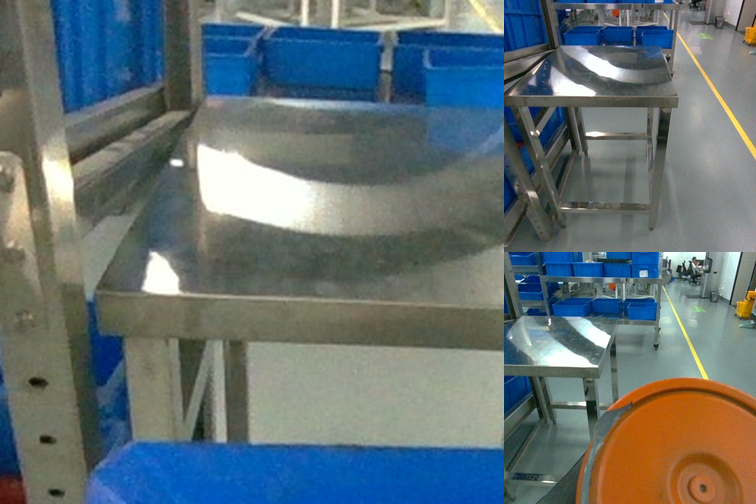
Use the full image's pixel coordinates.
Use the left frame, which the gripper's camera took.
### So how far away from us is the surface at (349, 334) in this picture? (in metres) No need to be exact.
0.64

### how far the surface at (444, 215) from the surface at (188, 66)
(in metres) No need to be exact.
0.47

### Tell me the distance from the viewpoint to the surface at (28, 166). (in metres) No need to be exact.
0.53

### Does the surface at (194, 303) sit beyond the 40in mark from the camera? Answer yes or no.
no

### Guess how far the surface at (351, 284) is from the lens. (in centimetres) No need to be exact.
67

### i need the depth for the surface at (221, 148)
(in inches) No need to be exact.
39

